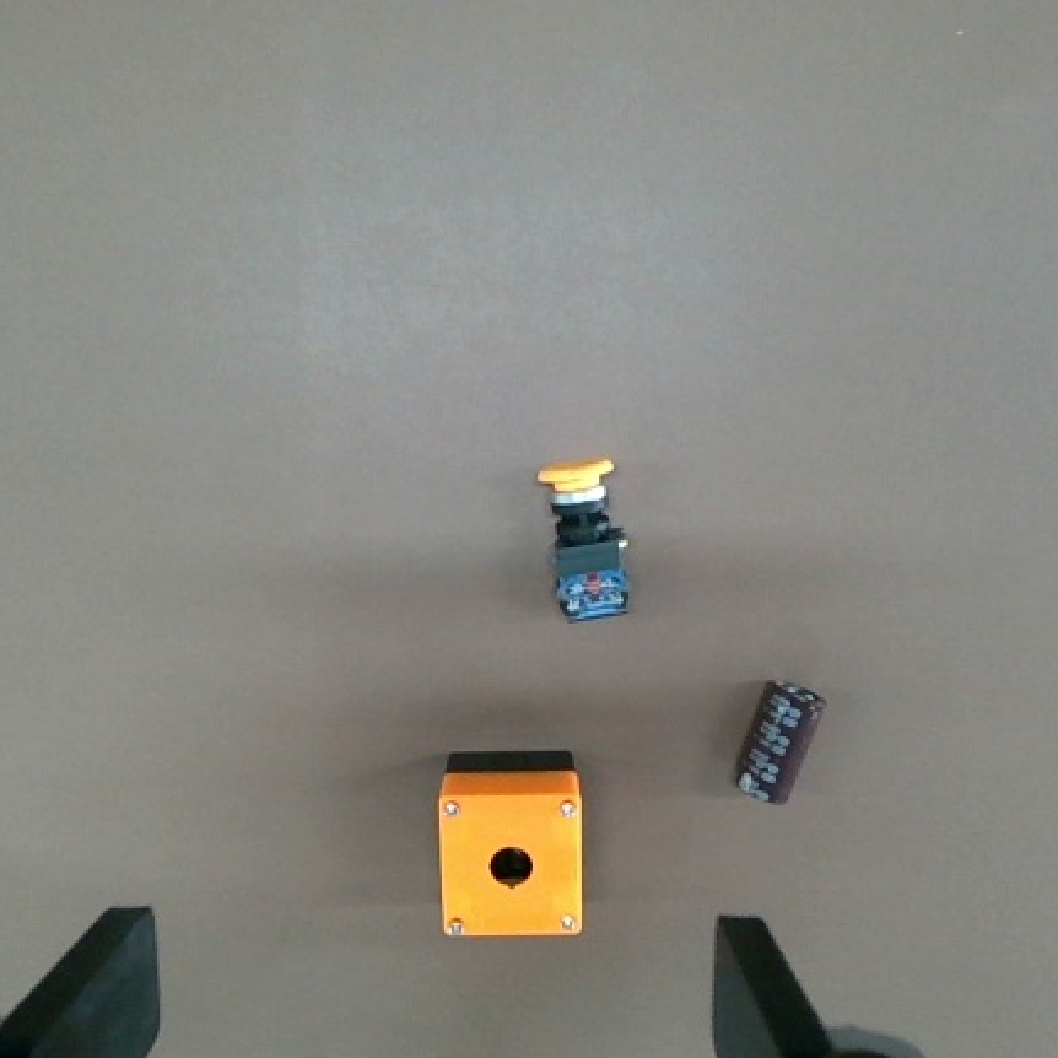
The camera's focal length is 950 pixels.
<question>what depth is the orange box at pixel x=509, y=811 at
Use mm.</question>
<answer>Estimated at 479 millimeters.</answer>
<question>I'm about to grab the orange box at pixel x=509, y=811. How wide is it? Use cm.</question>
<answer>7.1 centimeters or so.</answer>
